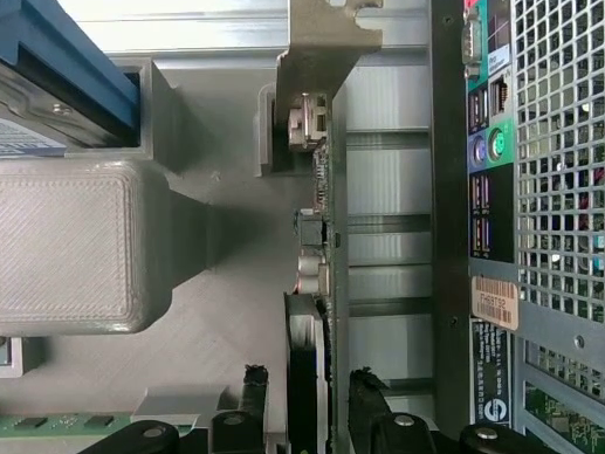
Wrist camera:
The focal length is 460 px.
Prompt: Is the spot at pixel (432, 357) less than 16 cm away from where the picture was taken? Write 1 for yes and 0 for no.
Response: 0

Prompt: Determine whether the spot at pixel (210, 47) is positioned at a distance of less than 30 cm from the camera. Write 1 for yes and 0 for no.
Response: 1

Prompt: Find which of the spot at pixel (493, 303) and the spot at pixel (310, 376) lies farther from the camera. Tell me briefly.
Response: Probably the spot at pixel (493, 303).

